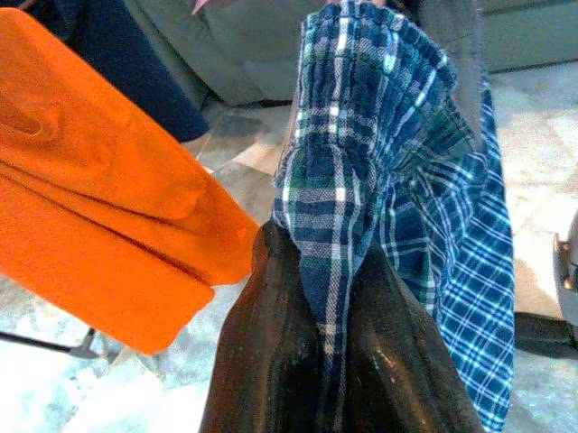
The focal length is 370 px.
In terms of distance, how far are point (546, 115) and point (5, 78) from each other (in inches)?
41.30

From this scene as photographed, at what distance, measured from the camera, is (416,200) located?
121mm

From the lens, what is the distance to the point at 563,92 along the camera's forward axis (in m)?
0.890

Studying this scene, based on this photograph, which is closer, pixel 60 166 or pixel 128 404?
pixel 60 166

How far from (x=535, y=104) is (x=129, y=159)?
3.061 ft

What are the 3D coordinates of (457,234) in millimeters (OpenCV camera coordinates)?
(62, 7, 138)

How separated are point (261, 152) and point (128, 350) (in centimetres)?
67.2

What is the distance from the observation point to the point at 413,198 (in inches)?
4.70

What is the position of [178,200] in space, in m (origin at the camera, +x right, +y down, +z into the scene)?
(-0.187, -0.027, 0.604)

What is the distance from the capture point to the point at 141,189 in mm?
561

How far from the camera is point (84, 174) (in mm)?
515

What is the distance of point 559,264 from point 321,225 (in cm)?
47.0

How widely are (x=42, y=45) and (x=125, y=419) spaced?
0.820 m

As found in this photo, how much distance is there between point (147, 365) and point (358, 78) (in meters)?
1.002

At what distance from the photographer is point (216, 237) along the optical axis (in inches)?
27.42

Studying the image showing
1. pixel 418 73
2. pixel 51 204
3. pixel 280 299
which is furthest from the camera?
pixel 51 204

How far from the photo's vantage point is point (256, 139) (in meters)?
1.183

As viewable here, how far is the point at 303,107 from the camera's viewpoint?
0.077 meters

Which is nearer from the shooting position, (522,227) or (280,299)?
(280,299)

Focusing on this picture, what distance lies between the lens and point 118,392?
90.7cm

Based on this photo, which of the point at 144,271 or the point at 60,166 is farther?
the point at 144,271

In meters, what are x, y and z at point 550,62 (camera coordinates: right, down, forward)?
(0.647, -0.387, 0.915)

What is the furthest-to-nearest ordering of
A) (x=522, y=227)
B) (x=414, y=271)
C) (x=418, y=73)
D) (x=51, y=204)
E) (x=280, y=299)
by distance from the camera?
(x=522, y=227), (x=51, y=204), (x=414, y=271), (x=418, y=73), (x=280, y=299)
